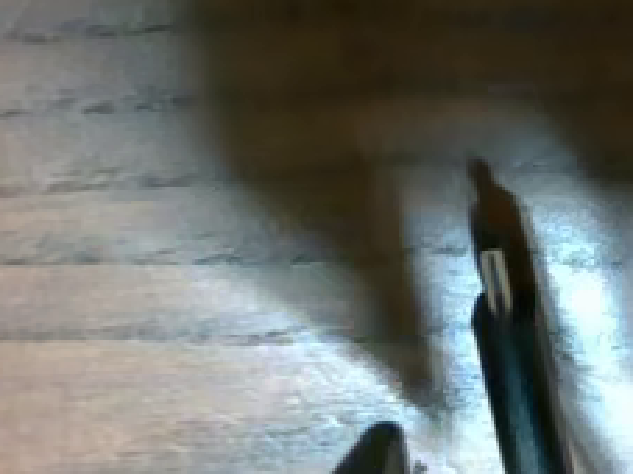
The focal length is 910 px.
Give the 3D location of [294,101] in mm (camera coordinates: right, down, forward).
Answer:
(-2, -13, 90)

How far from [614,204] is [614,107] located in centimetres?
1.1

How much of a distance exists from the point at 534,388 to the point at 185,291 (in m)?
0.04

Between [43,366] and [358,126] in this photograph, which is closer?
[358,126]

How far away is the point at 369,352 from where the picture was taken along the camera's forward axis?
10.6cm

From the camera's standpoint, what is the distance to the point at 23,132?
97mm

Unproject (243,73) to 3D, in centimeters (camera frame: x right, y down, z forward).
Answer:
(-0.6, -1.6, 9.0)

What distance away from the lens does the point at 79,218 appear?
0.10 m

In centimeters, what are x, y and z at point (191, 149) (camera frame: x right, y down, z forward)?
(-1.2, -0.9, 9.5)

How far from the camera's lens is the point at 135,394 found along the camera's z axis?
4.51 inches

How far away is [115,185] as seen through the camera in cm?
9.9

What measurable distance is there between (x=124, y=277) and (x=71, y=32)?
0.03 metres

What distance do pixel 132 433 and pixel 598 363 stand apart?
0.06 metres

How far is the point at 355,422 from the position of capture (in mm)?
112

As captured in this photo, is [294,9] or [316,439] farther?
[316,439]

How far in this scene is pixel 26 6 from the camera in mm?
90

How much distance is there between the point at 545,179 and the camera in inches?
3.54

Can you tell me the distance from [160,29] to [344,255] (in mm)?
30

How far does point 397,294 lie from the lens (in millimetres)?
101

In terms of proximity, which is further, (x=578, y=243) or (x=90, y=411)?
(x=90, y=411)

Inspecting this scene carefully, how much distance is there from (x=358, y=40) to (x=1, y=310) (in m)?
0.05
